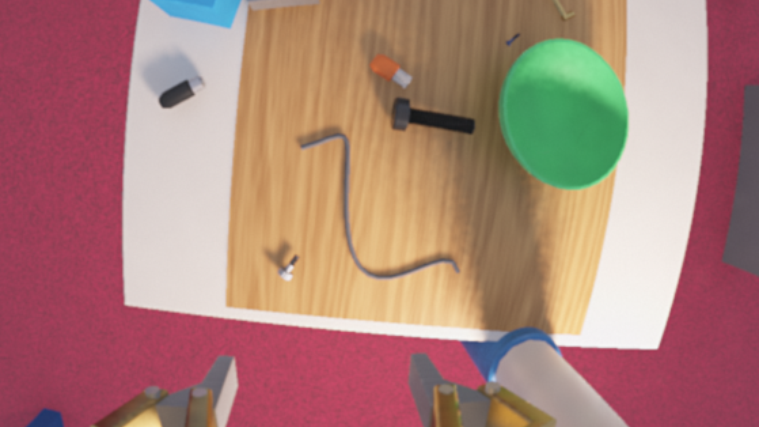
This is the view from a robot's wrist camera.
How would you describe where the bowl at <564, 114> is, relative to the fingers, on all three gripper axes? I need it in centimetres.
24.4 right / 11.6 up / 26.5 forward
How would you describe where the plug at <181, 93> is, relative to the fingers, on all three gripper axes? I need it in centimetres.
12.7 left / 12.5 up / 25.9 forward
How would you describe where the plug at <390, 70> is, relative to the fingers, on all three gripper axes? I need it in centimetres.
6.2 right / 14.2 up / 26.0 forward
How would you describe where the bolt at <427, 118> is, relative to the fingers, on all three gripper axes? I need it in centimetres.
9.4 right / 9.8 up / 25.1 forward
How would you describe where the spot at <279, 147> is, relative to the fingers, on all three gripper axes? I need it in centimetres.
3.8 left / 7.0 up / 27.3 forward
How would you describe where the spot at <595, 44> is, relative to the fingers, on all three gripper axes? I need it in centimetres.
28.8 right / 19.9 up / 27.1 forward
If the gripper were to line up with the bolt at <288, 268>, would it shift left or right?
left
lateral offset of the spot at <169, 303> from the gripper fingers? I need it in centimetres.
15.9 left
